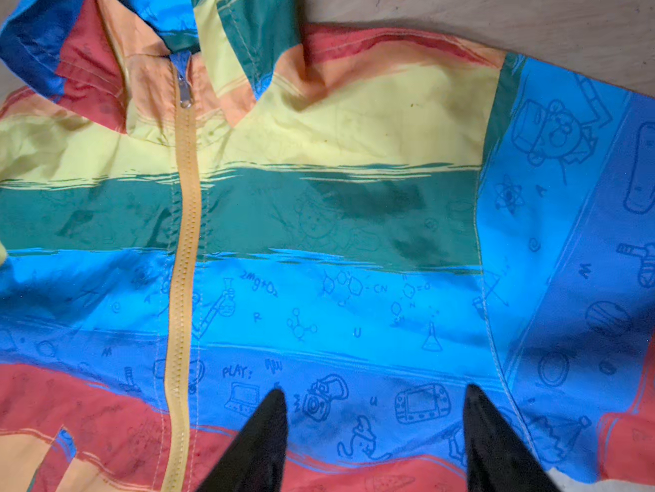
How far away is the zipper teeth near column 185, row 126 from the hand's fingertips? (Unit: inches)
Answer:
8.8 in
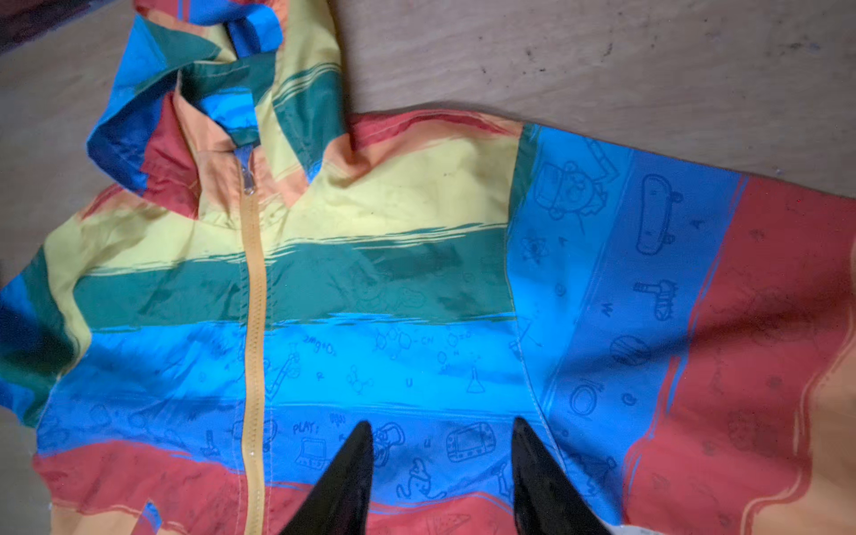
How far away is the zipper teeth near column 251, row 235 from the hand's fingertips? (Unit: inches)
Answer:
8.7 in
